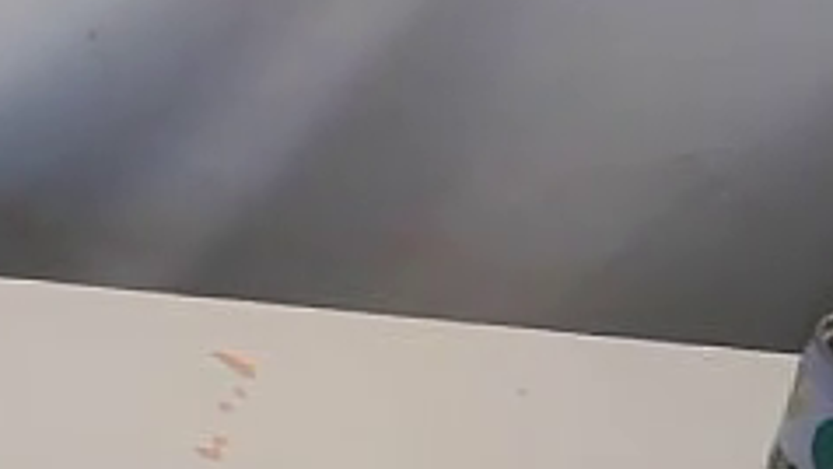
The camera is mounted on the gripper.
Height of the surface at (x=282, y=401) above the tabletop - 0 inches
